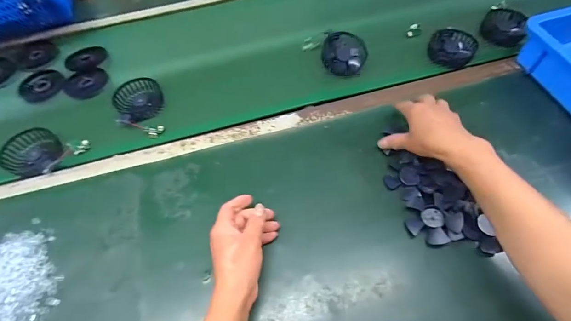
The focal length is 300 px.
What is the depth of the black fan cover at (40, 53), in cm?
69.7
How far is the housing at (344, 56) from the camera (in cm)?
61.6
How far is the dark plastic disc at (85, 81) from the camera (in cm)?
63.9
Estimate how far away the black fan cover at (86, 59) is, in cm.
67.0
